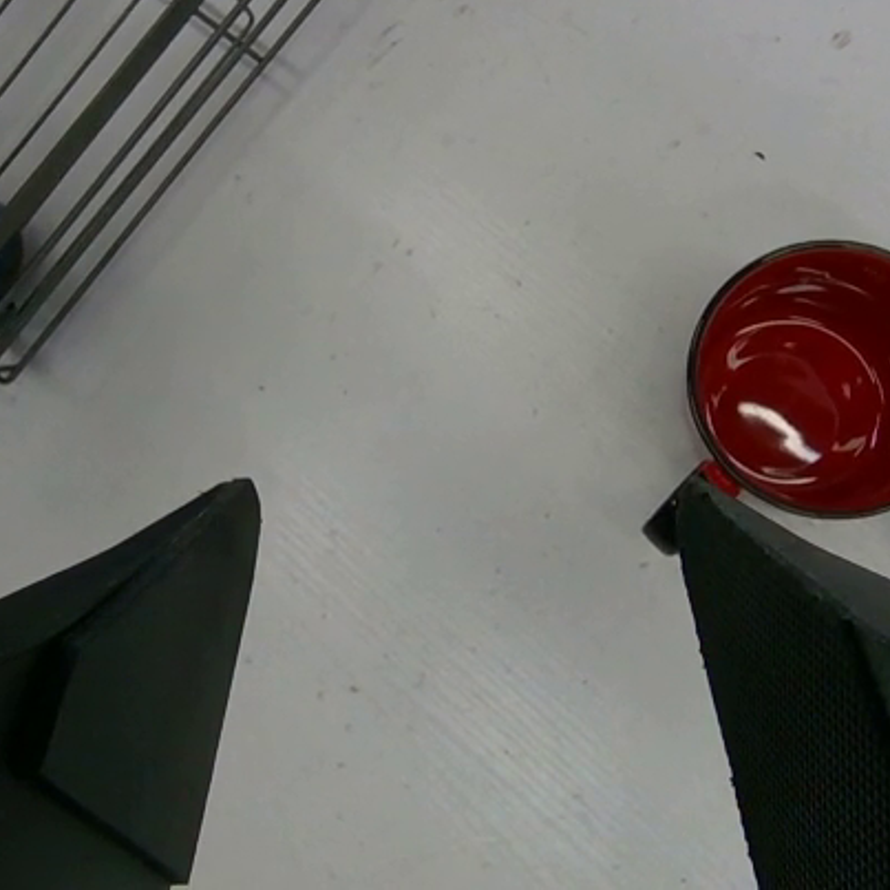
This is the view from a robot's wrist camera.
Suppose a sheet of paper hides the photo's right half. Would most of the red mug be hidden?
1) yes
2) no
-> 1)
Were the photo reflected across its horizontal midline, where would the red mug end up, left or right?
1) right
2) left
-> 1)
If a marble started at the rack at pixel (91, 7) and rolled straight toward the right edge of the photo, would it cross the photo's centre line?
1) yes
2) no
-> 1)
